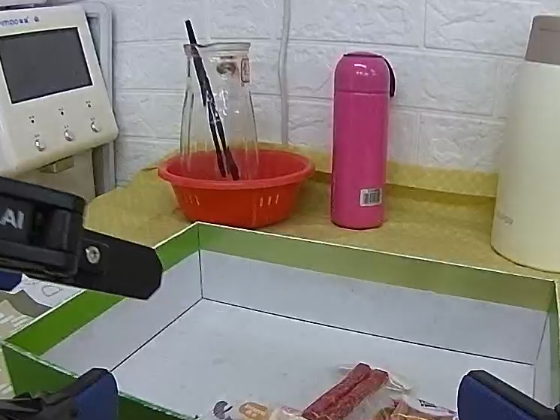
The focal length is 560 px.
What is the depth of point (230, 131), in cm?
65.3
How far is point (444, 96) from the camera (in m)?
0.656
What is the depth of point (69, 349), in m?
0.324
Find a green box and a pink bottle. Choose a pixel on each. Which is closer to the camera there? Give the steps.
Green box: pixel (252, 315), depth ≈ 45.0 cm
Pink bottle: pixel (365, 80), depth ≈ 60.3 cm
Comparison: 45.0 < 60.3
Answer: green box
